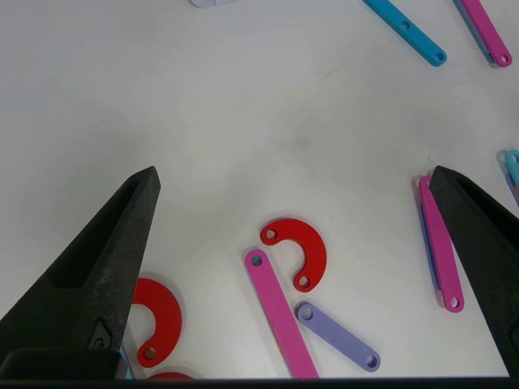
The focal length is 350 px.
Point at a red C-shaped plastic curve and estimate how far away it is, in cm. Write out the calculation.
Position in the image: (153, 296)
Edges: (154, 280), (161, 361)
Span in pixels = sqrt((161 - 154)**2 + (361 - 280)**2) = 81 px
Real span ~ 6.2 cm
Depth = focal length * real span / span in pixels = 350 * 6.2 / 81 = 26.8 cm
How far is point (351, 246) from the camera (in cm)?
32.4
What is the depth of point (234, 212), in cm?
31.1
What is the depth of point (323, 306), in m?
0.31
